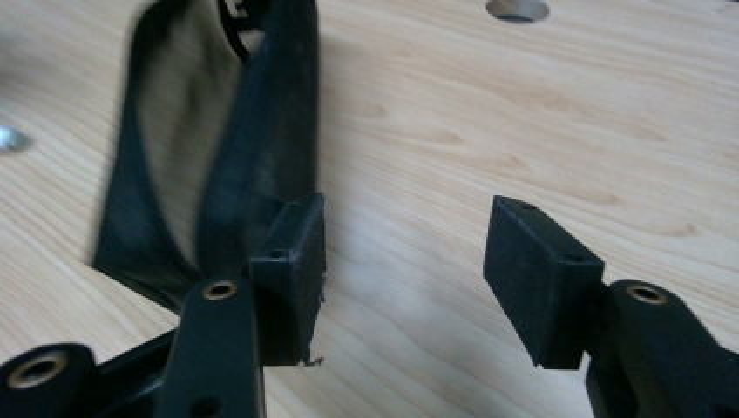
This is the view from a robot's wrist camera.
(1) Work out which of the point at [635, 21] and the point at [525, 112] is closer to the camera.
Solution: The point at [525, 112]
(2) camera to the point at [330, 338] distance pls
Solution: 15.1 centimetres
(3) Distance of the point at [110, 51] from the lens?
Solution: 29.1 centimetres
